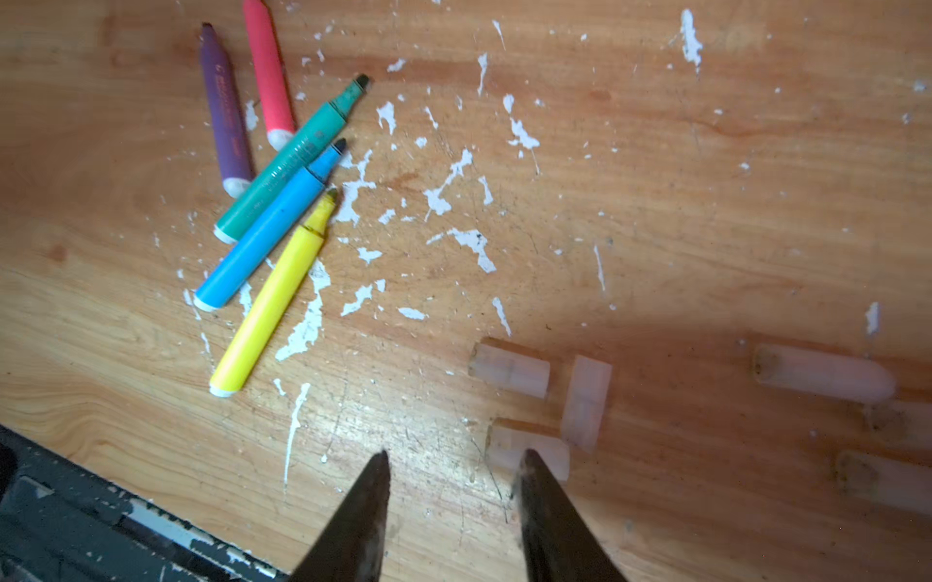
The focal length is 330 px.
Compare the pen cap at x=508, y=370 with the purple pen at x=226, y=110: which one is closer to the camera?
The pen cap.
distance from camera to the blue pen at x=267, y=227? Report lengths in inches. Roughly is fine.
7 inches.
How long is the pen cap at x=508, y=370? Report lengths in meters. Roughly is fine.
It measures roughly 0.04 meters.
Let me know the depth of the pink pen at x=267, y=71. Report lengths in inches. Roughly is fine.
Depth: 8 inches.
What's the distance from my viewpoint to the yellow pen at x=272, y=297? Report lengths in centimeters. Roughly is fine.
About 18 centimeters.
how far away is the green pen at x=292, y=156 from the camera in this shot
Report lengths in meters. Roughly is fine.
Somewhere near 0.19 meters.
